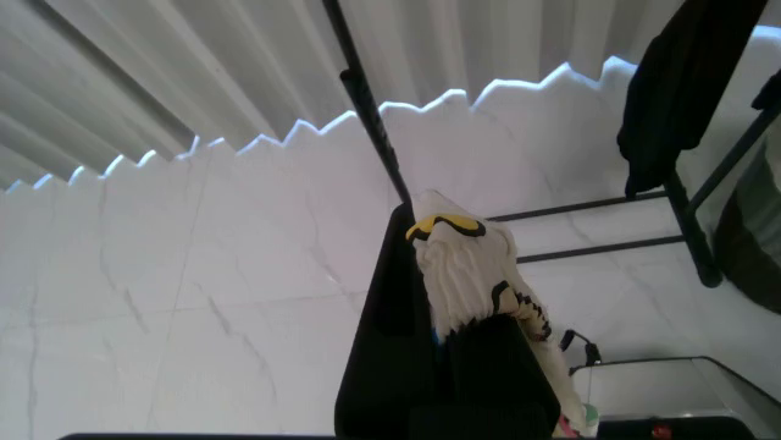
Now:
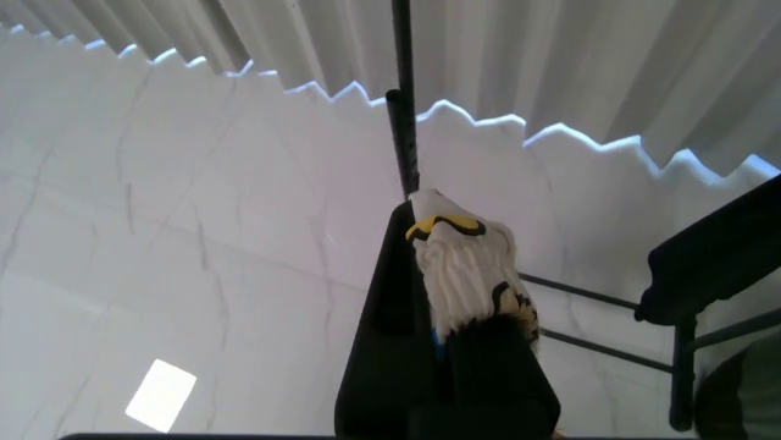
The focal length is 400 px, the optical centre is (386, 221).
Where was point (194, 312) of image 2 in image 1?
[236, 377]
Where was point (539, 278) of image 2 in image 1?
[535, 210]
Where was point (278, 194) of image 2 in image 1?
[271, 240]
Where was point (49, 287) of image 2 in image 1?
[84, 417]
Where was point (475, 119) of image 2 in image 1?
[419, 106]
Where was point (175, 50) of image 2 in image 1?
[122, 156]
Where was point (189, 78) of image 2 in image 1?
[145, 174]
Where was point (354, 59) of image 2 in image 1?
[290, 98]
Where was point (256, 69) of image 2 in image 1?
[204, 142]
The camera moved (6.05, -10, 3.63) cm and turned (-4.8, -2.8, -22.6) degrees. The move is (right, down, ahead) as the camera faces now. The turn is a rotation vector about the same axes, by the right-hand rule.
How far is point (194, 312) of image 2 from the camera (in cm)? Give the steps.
In image 1: (236, 377)
Lens distortion: small
Corrected for the turn = (236, 377) rotated by (4.8, 2.8, 22.6) degrees = (221, 276)
Shift in y = 276 - 312 = -36 px
Pixels from centre = 276 - 221 = 55 px
Depth = (focal length * move down - pixels from centre * move ahead) / shift = (400 * (-10) - 55 * 3.63) / (-36) = (-4000 - 199.65) / (-36) = -4199.65 / (-36) = 116.7 cm
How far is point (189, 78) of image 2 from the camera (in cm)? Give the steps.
In image 1: (145, 174)
Lens distortion: small
Corrected for the turn = (145, 174) rotated by (4.8, 2.8, 22.6) degrees = (208, 57)
Shift in y = 57 - 78 = -21 px
Pixels from centre = 57 - 221 = -164 px
Depth = (focal length * move down - pixels from centre * move ahead) / shift = (400 * (-10) - (-164) * 3.63) / (-21) = (-4000 - (-595.32)) / (-21) = -3404.68 / (-21) = 162.1 cm
